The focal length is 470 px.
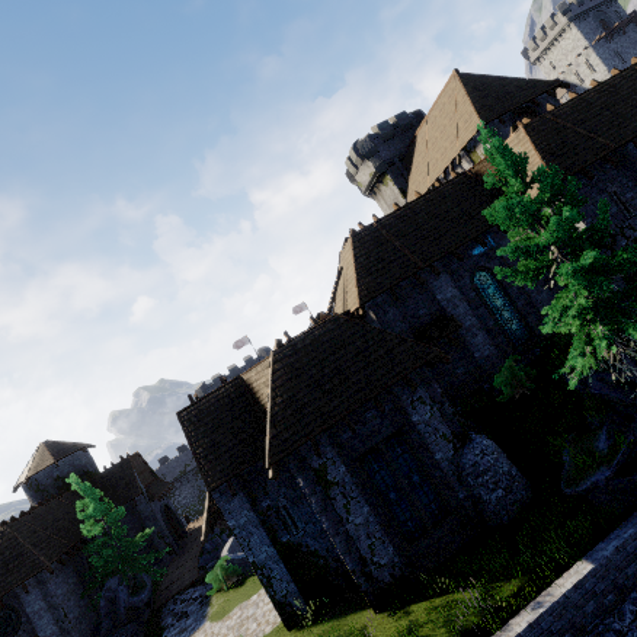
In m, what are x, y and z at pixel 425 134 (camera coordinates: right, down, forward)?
(9.22, -15.96, 39.02)

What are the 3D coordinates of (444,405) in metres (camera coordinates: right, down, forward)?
(4.53, 3.06, 16.92)

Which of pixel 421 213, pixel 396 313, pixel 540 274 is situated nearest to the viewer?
pixel 540 274

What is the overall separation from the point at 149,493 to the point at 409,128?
4077 cm

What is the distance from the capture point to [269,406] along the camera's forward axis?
654 inches

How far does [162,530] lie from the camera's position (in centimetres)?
3997

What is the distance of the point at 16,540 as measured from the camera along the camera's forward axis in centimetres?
2888

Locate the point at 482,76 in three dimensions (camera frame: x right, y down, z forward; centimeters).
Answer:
(1168, -1735, 3192)

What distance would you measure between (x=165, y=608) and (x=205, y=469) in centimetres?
1670

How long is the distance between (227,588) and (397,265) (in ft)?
63.4

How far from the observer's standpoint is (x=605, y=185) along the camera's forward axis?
62.8 feet

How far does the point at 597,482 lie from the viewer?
13.2m

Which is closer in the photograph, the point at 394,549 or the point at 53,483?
the point at 394,549

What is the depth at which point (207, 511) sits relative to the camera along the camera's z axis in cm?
1850

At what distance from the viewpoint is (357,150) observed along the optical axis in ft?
149

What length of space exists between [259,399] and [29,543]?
20053mm

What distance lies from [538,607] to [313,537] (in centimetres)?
881

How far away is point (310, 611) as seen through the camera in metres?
16.8

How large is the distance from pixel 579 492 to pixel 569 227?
7635mm

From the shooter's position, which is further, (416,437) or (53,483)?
(53,483)

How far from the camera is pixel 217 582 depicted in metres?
26.3

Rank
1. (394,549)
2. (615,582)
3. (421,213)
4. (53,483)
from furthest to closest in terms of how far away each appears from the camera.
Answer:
(53,483) > (421,213) > (394,549) > (615,582)

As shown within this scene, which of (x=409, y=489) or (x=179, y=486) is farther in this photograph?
(x=179, y=486)
